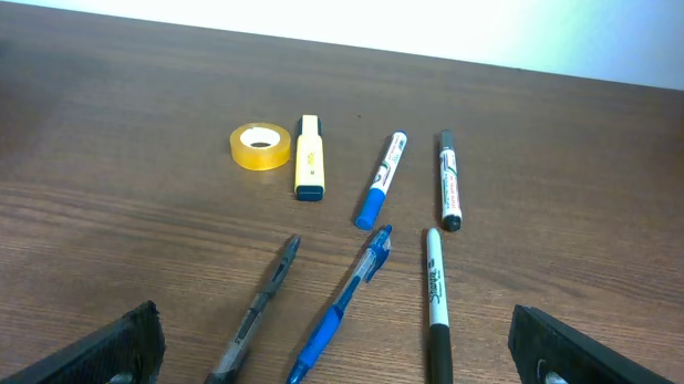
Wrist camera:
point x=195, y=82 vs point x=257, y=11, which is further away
point x=257, y=11

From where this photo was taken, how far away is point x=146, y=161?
332 mm

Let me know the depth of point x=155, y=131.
365 mm

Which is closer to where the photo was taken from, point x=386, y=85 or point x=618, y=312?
point x=618, y=312

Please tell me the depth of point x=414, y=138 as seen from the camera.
402 mm

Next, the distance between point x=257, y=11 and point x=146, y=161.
343 mm

